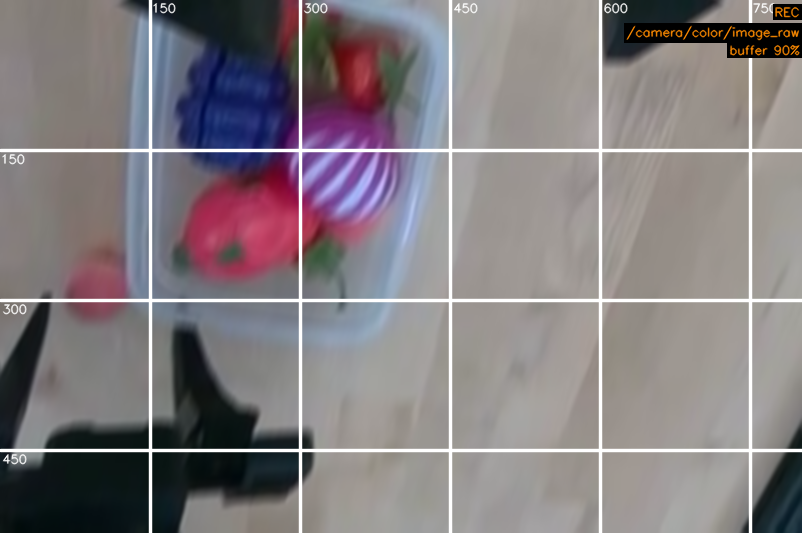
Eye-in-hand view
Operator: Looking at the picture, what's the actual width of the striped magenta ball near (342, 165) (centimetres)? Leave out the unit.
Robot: 5.0
